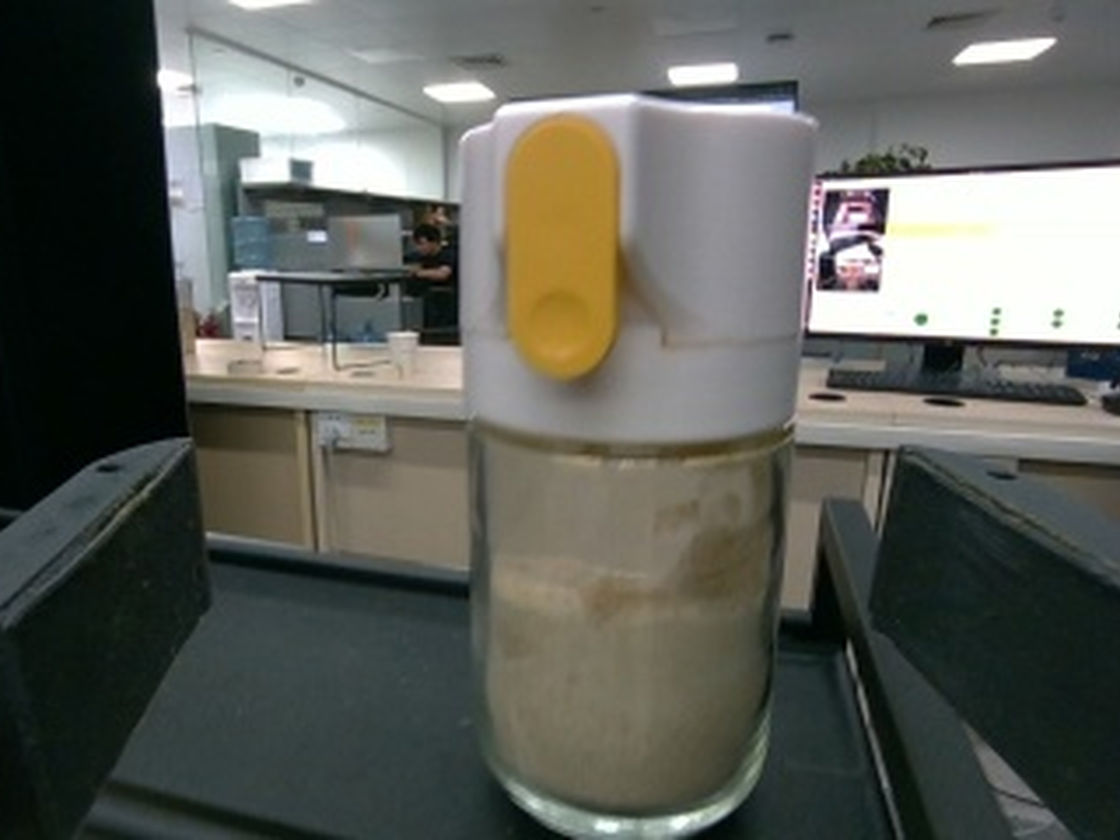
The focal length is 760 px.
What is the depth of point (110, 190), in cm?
118.0
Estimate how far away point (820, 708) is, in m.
0.174
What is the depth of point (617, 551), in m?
0.119
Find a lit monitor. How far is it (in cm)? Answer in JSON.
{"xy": [988, 250], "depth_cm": 149.2}
